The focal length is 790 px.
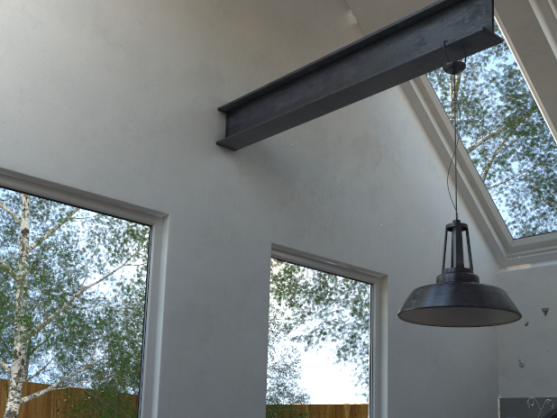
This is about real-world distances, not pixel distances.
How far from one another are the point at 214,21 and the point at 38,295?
73.5 inches

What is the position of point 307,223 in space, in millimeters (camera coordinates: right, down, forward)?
(162, 89, 4613)

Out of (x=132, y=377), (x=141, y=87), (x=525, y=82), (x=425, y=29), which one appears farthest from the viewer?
(x=525, y=82)

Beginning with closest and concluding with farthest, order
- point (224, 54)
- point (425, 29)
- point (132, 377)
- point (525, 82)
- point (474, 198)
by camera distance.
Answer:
point (425, 29) → point (132, 377) → point (224, 54) → point (525, 82) → point (474, 198)

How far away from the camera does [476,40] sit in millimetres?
3231

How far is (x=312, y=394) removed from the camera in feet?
14.6

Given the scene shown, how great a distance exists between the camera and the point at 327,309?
4.69 meters

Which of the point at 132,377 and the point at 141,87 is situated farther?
the point at 141,87

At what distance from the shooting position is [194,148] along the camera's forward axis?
4.14m

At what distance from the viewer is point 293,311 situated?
4.50 m

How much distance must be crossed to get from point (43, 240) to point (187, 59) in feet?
4.31

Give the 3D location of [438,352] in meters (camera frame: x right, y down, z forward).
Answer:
(1.01, 0.93, 5.22)

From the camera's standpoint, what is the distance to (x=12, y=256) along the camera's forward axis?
338cm

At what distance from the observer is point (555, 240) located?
5.63 metres

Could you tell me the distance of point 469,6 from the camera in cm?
331

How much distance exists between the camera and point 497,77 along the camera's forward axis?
5243 mm

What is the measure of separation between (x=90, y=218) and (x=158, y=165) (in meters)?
0.46

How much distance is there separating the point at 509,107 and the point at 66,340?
10.7ft

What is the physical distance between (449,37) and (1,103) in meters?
1.89

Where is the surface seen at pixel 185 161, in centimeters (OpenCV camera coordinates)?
(-48, -24, 407)

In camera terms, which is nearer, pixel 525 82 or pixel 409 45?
pixel 409 45

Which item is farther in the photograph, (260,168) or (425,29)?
(260,168)

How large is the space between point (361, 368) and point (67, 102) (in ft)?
7.77
